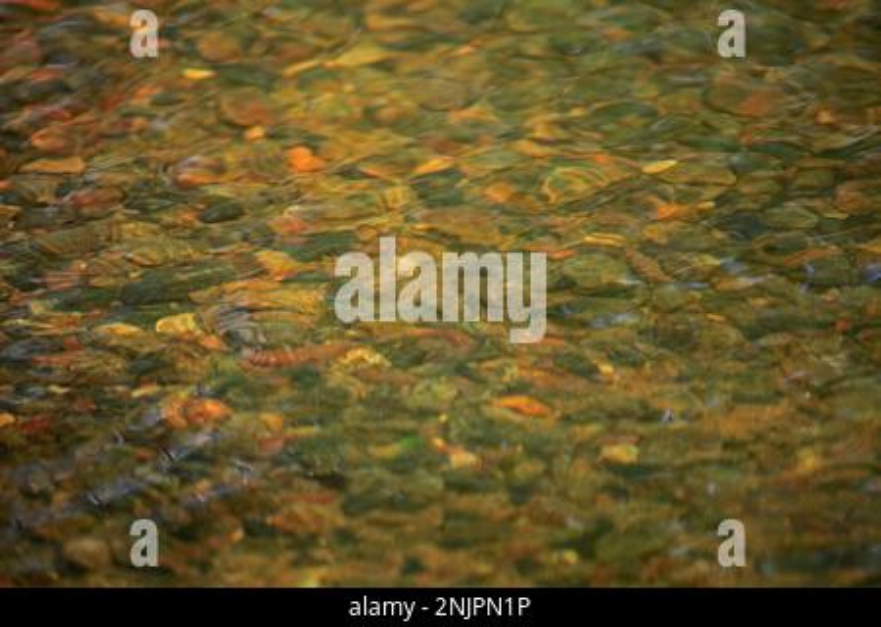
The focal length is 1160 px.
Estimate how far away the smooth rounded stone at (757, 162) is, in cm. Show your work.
Endpoints: (728, 163), (780, 161)
Real size ≈ 14.5 cm
Size in pixels = √((780 - 728)² + (163 - 161)²) = 52 px
Distance = focal length × real size / size in pixels = 1160 × 14.5 / 52 = 323.5 cm
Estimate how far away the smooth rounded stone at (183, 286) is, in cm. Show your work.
Endpoints: (122, 289), (235, 275)
Real size ≈ 28.8 cm
Size in pixels = √((235 - 122)² + (289 - 275)²) = 114 px
Distance = focal length × real size / size in pixels = 1160 × 28.8 / 114 = 293.1 cm
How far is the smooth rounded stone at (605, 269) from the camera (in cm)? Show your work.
Endpoints: (562, 272), (629, 270)
Real size ≈ 16.8 cm
Size in pixels = √((629 - 562)² + (272 - 270)²) = 67 px
Distance = focal length × real size / size in pixels = 1160 × 16.8 / 67 = 290.9 cm
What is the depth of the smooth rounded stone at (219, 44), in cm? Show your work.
Endpoints: (195, 47), (242, 47)
Real size ≈ 16.0 cm
Size in pixels = 242 - 195 = 47 px
Distance = focal length × real size / size in pixels = 1160 × 16.0 / 47 = 394.9 cm
